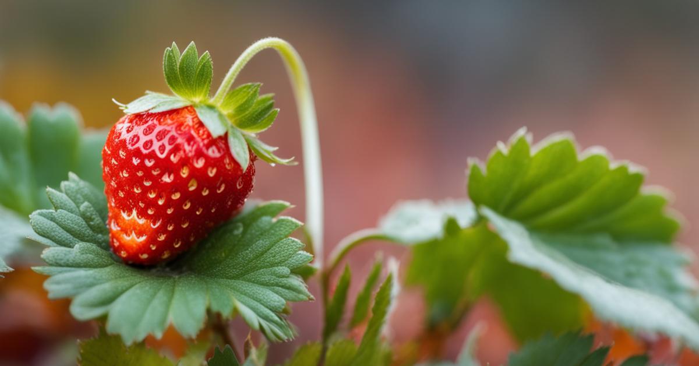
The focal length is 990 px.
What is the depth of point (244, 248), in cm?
16.6
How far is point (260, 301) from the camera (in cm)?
15.6
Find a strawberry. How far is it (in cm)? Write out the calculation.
Position in the image: (182, 161)
Edges: (125, 260), (242, 85)
Size in pixels = sqrt((242 - 125)^2 + (260 - 85)^2) = 211 px
True size: about 3.5 cm
Distance from the camera = focal length * true size / size in pixels = 990 * 3.5 / 211 = 16.4 cm
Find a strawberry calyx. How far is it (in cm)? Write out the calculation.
Position in the image: (212, 112)
Edges: (163, 71), (296, 162)
Size in pixels = sqrt((296 - 163)^2 + (162 - 71)^2) = 161 px
True size: about 2.7 cm
Distance from the camera = focal length * true size / size in pixels = 990 * 2.7 / 161 = 16.6 cm
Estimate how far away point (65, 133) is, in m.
0.23
